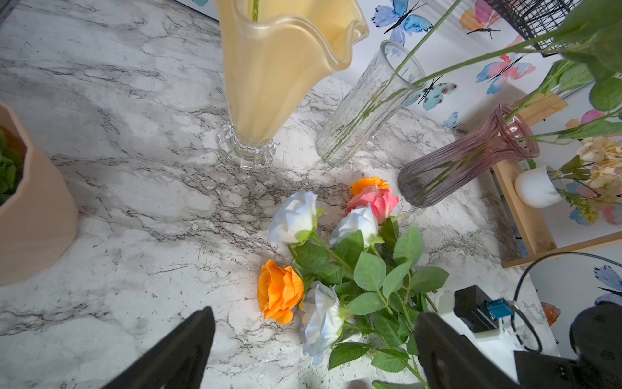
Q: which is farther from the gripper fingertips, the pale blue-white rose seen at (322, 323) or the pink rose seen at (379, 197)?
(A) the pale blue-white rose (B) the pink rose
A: B
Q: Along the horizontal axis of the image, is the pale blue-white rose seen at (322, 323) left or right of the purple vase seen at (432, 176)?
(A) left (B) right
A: A
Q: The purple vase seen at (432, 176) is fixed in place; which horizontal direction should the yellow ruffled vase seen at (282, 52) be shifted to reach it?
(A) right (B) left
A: A
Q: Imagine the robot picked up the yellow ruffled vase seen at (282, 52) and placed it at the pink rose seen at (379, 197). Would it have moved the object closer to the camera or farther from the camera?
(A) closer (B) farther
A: B
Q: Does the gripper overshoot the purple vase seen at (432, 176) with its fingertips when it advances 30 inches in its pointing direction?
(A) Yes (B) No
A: A
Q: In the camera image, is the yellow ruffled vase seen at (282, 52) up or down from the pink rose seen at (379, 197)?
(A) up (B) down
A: A
